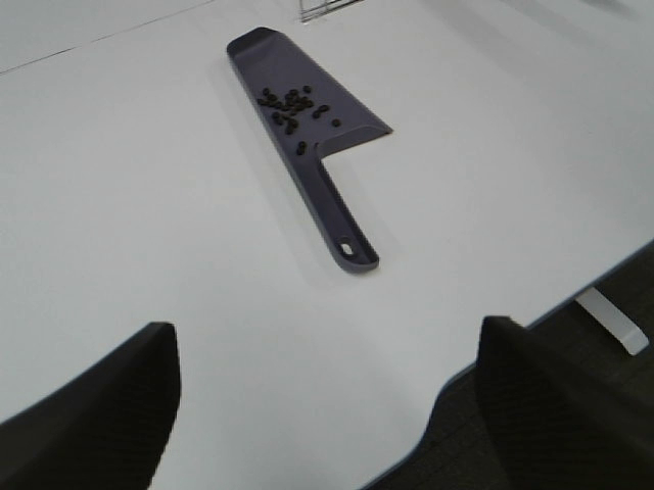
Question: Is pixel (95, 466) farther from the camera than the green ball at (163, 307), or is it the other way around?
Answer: I don't see a green ball.

Question: Pixel (195, 326) vs pixel (588, 141): is the first one nearer the camera? True or false?
Answer: true

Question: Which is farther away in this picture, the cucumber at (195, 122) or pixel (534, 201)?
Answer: I'd need a view that shows the cucumber, and this one doesn't.

Question: Tell me how much more distant the beans at (293, 106) is than pixel (198, 360). [centimetres]
Answer: 13.7 cm

